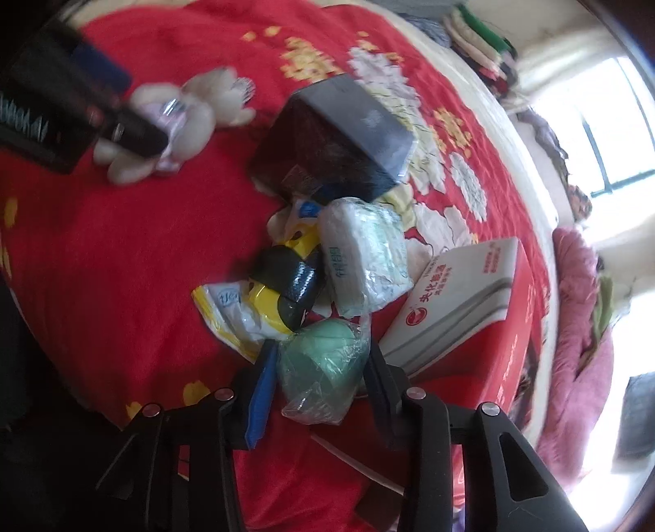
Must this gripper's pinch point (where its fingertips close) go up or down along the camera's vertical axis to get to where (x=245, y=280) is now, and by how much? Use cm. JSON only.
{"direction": "up", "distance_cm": 3.7}

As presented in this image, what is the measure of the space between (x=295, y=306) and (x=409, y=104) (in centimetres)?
31.6

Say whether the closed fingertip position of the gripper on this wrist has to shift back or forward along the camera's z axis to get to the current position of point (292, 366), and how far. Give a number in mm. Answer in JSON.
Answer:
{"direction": "back", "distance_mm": 30}

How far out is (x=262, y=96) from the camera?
153 mm

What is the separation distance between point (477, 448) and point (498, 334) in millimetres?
54

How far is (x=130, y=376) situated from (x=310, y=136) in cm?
14.7

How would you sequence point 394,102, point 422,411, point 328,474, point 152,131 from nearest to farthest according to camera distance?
point 422,411
point 152,131
point 328,474
point 394,102

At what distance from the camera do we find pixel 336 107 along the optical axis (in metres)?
0.102

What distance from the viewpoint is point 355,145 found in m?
0.108

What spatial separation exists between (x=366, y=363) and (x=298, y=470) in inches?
3.18

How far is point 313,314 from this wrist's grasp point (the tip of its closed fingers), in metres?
0.020

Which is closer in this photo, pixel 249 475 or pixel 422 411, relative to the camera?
pixel 422 411

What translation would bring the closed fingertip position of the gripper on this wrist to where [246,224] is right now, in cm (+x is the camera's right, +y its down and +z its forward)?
(-4.4, -6.8, 0.6)

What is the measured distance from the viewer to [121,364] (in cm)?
8.6

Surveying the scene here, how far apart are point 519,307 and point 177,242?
18.1cm

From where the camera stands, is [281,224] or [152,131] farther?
[281,224]

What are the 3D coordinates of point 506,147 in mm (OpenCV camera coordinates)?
(627, -453, 601)

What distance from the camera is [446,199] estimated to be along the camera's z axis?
0.238 m

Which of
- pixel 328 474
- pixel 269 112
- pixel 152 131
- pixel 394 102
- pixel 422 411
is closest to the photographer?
pixel 422 411

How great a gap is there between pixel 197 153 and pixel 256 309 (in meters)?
0.099

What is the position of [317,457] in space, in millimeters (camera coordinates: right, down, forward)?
(-3, 102, 120)

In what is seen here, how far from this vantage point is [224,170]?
13.5 centimetres

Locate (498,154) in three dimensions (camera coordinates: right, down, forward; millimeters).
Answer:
(391, -280, 410)

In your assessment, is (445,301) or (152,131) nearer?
(152,131)

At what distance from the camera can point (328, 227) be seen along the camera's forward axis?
111 mm

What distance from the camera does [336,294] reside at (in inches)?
4.72

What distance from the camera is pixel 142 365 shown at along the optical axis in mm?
90
